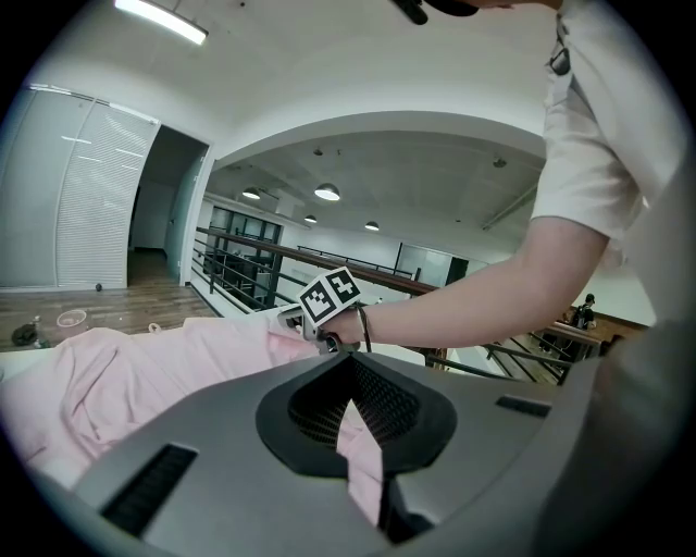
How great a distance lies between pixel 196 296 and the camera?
1853mm

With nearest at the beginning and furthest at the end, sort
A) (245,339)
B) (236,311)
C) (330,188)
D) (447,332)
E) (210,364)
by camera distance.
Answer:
(447,332), (210,364), (245,339), (236,311), (330,188)

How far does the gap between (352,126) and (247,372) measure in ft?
5.521

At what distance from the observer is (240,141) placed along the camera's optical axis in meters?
1.624

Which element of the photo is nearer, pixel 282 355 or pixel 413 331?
pixel 413 331

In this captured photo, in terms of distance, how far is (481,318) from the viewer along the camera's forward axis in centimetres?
16.3

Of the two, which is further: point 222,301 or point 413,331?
point 222,301

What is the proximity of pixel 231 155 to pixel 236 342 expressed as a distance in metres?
2.722

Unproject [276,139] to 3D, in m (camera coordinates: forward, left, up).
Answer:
(1.406, 0.760, 1.465)

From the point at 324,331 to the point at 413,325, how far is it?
153 mm

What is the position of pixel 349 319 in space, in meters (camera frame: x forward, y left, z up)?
(0.266, -0.005, -0.076)

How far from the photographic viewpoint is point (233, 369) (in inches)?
10.48

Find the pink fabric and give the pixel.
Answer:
(360, 449)

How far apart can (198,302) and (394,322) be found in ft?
8.338

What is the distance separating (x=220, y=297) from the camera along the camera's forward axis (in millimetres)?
1897

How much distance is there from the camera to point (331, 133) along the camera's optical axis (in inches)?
48.25

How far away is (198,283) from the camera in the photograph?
81.83 inches

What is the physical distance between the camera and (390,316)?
0.244m
